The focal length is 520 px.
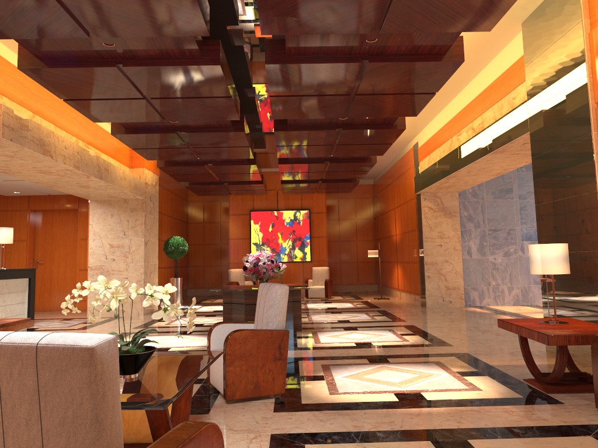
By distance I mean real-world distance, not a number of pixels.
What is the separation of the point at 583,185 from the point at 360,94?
2813 mm

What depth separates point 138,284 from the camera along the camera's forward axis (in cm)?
1214

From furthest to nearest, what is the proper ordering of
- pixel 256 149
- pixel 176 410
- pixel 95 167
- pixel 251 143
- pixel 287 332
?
1. pixel 256 149
2. pixel 251 143
3. pixel 95 167
4. pixel 287 332
5. pixel 176 410

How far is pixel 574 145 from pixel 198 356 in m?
4.45

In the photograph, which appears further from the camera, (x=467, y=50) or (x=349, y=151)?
(x=349, y=151)

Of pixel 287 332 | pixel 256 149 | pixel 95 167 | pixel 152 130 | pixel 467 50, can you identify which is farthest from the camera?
pixel 256 149

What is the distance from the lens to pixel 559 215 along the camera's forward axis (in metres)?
5.89

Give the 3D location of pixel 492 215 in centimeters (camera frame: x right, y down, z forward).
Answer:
(471, 30, 1259)

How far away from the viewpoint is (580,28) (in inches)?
213

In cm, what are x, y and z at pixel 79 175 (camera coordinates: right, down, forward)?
(-382, -48, 902)

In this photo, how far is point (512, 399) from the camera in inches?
167

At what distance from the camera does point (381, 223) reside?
17781mm

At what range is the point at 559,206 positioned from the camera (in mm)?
5898

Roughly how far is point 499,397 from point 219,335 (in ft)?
8.23

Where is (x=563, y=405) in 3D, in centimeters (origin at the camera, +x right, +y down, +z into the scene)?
(206, 157, 403)

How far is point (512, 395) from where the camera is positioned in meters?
4.34

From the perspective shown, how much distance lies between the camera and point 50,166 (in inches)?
320

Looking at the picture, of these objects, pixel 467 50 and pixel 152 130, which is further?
pixel 152 130

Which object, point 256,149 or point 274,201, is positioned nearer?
point 256,149

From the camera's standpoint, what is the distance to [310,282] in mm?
16215

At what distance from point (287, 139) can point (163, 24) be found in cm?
458

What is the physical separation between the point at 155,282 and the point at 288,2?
33.7 ft

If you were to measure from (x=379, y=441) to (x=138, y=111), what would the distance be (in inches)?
217
